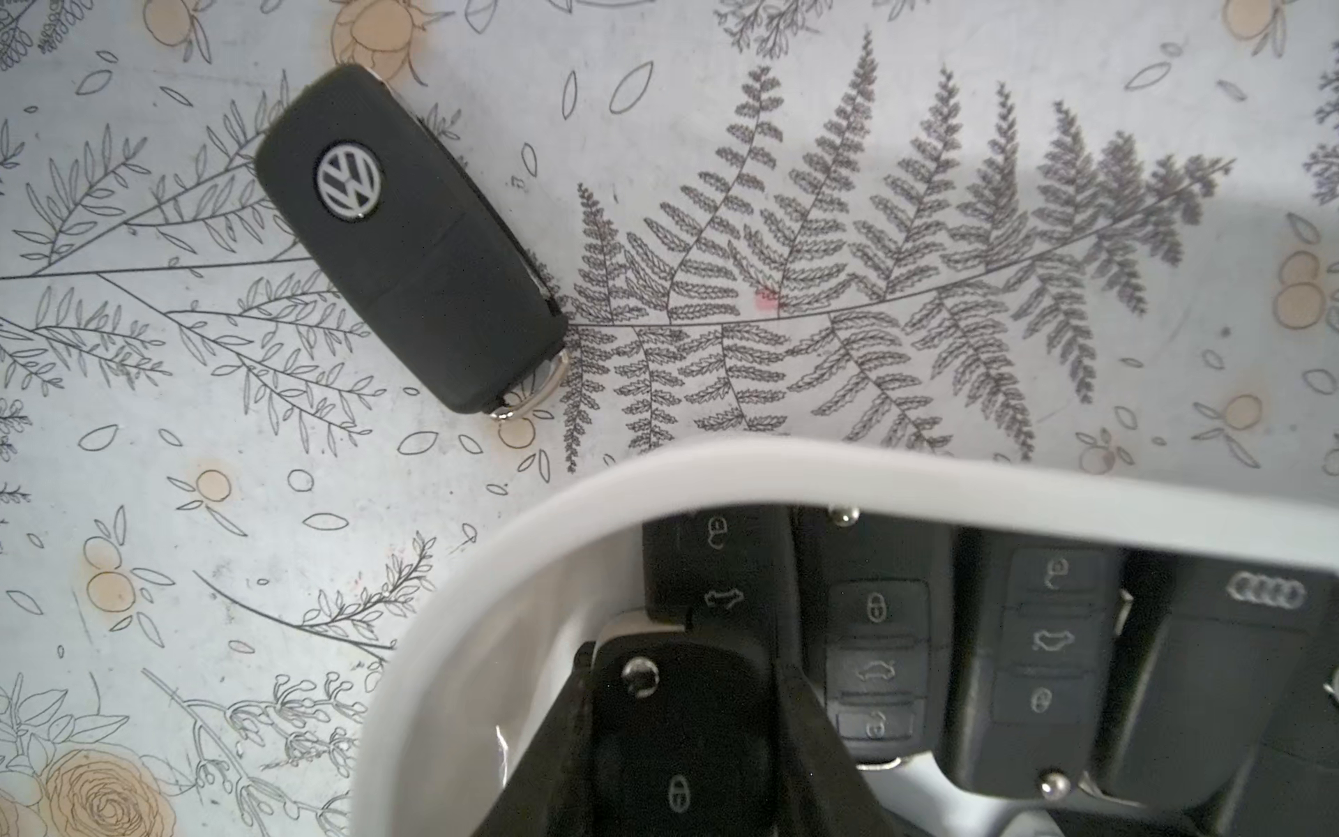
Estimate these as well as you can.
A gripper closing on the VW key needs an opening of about 0.034 meters.
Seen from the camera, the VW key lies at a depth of 0.092 meters.
